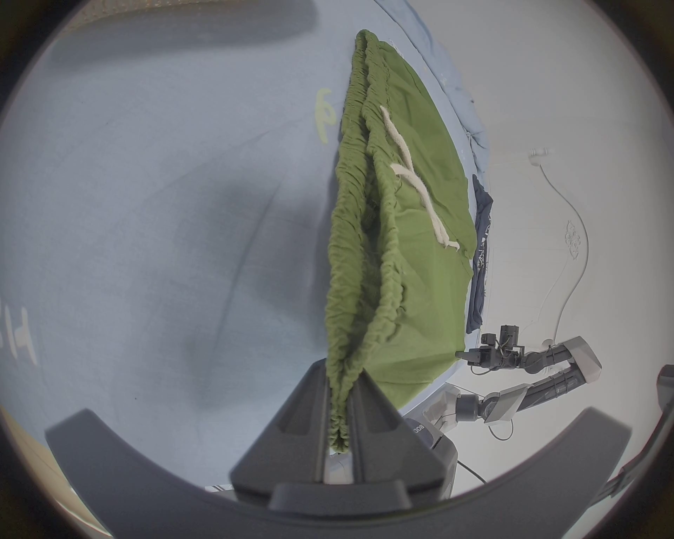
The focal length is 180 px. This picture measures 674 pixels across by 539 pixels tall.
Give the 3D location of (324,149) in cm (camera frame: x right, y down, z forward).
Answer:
(-0.9, -8.6, 11.5)

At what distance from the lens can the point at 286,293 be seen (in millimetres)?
105

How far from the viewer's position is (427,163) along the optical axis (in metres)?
0.19

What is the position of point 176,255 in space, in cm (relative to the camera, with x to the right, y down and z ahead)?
(-7.3, -0.6, 6.5)

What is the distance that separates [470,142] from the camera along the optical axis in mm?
654

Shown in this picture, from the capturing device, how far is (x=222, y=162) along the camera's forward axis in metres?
0.07

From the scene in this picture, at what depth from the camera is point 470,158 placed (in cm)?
61.1

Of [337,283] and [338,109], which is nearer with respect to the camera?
[337,283]

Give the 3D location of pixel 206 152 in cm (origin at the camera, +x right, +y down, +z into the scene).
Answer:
(-6.5, -5.8, 6.8)

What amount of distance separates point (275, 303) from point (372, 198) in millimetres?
88

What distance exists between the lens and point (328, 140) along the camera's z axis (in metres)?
0.12

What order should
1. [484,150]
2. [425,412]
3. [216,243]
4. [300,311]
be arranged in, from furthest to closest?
[484,150] → [425,412] → [300,311] → [216,243]

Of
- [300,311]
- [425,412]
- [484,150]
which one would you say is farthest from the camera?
[484,150]

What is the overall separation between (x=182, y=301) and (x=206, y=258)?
23 mm

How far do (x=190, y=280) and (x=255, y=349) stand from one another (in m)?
0.05

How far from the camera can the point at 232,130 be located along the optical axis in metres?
0.07

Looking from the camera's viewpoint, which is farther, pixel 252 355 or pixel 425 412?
pixel 425 412

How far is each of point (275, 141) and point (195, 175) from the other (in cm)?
5.1

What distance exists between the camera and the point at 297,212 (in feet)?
0.35

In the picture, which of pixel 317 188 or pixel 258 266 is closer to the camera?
pixel 258 266

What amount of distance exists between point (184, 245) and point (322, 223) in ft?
0.27

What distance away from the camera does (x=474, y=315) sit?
55.2cm

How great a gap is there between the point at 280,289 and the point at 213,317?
0.04 m
